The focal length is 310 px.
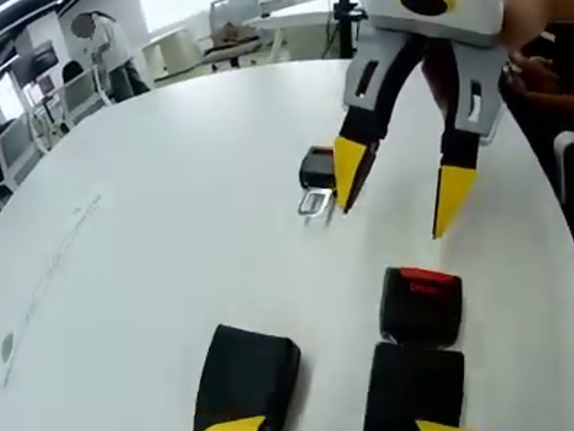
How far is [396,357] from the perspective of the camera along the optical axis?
0.442 ft

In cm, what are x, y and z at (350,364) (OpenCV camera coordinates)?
(3.5, 8.6, 16.0)

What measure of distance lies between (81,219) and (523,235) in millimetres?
487

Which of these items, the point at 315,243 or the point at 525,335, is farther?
the point at 315,243

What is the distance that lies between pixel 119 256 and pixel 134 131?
0.329 m

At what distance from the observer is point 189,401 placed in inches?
6.38

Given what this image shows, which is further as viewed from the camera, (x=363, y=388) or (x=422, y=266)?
(x=422, y=266)

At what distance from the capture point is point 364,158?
19.4 centimetres

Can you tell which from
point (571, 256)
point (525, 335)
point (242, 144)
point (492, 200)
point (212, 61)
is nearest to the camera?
point (525, 335)

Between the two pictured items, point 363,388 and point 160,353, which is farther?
point 160,353

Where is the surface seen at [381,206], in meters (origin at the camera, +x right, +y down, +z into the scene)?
(0.078, -0.008, 0.246)

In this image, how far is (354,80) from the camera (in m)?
0.192

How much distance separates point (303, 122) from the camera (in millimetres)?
374

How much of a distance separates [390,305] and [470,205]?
134 millimetres

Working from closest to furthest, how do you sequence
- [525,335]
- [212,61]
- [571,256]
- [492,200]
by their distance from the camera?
[525,335]
[571,256]
[492,200]
[212,61]

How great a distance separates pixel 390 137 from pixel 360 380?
10.21 inches

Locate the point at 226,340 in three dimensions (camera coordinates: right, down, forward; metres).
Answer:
(-0.036, 0.068, 0.161)

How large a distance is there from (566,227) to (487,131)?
0.148m

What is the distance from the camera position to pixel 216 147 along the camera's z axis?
1.217ft

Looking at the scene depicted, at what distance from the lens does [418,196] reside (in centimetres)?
24.7

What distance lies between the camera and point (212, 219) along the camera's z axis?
10.81 inches

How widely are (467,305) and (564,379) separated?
0.291 feet

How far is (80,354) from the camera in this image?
0.661 ft
